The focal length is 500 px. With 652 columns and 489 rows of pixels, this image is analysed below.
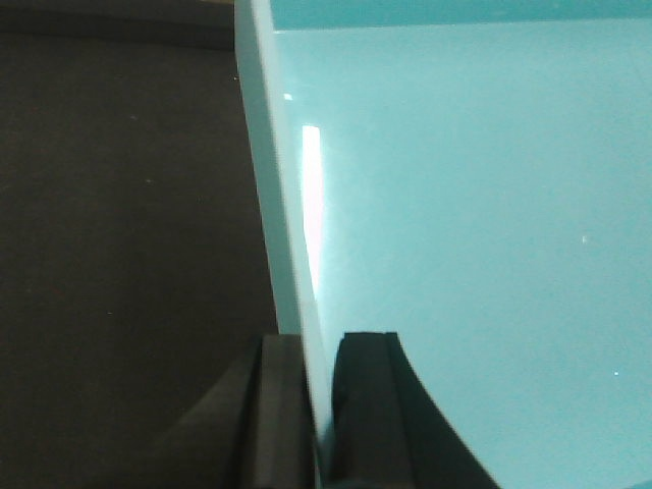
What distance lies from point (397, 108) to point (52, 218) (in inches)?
18.80

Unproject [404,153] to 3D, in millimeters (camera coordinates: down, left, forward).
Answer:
(-31, -41, 225)

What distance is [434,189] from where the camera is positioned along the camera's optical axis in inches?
8.87

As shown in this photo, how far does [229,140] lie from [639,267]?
55.8 centimetres

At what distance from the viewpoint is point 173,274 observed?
1.835 feet

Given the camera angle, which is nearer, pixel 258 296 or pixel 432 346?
pixel 432 346

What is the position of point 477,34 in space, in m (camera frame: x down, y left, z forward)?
(-0.092, -0.080, 0.249)

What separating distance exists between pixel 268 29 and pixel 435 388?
146 mm

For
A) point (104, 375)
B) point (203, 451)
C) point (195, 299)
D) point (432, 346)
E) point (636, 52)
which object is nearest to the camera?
point (203, 451)

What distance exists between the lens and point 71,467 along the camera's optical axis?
42.5cm

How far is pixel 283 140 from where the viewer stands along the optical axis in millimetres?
132

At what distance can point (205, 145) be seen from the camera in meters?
0.691

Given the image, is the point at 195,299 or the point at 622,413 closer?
the point at 622,413

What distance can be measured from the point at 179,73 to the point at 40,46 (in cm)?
19.7

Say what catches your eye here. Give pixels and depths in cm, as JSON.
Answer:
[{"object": "blue bin", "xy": [469, 203], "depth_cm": 22.9}]

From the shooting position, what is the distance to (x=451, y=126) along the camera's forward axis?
0.235 meters

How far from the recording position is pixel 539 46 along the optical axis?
0.255 meters

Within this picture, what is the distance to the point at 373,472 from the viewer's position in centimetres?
6.8
